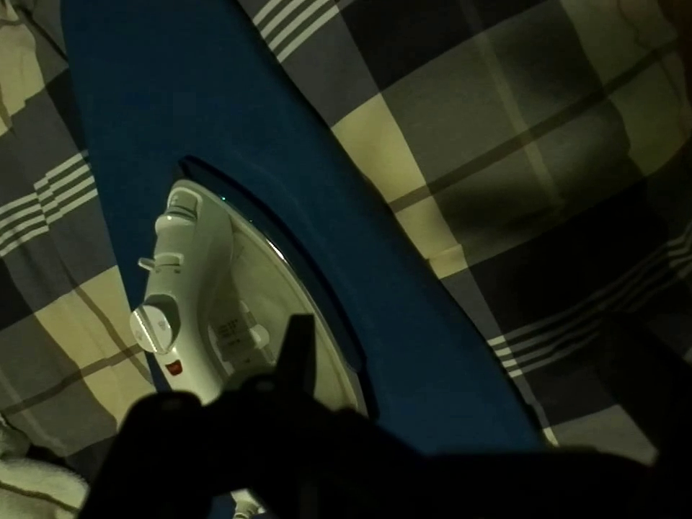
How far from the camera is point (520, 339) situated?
405mm

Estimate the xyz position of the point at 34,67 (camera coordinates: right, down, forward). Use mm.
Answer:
(-266, -164, 461)

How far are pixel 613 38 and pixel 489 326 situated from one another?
9.55 inches

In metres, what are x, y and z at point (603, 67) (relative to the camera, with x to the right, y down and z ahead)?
(0.192, -0.143, 0.391)

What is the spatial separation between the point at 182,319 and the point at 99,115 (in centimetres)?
21.7

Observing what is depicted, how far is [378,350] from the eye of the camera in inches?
16.64

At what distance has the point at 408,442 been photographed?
0.441m

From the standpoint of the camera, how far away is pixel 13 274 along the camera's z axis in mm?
517

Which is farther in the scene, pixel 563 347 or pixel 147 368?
pixel 147 368

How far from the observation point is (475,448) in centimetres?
42.8

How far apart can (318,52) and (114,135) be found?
0.180 meters

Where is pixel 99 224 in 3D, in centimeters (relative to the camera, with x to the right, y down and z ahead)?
(-21.6, -3.1, 47.2)

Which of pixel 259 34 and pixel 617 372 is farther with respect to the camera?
pixel 259 34

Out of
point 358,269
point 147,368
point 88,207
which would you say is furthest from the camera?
point 147,368

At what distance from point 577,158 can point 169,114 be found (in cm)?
30.8

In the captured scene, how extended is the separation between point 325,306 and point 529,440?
0.640ft

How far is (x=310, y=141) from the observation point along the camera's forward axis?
39.5cm

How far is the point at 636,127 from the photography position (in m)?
0.395

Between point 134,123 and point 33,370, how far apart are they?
29.5 centimetres

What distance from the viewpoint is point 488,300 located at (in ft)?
1.325

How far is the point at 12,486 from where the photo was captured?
22.24 inches

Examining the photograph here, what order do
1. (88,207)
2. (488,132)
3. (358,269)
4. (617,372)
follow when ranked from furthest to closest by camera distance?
(88,207)
(358,269)
(488,132)
(617,372)
